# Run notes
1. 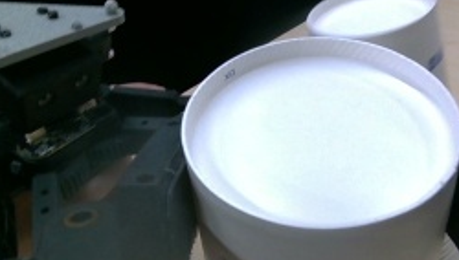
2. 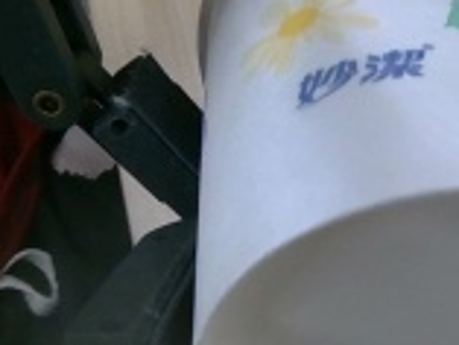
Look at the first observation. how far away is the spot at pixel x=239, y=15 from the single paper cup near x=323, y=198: 0.863 m
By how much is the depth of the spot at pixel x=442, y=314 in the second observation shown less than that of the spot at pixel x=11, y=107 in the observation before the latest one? 0.122 m
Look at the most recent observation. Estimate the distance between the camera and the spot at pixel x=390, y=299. 0.058 m
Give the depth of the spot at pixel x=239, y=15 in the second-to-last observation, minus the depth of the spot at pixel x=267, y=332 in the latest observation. 0.829 m
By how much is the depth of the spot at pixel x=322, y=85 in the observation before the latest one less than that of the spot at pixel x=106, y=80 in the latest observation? 0.022 m
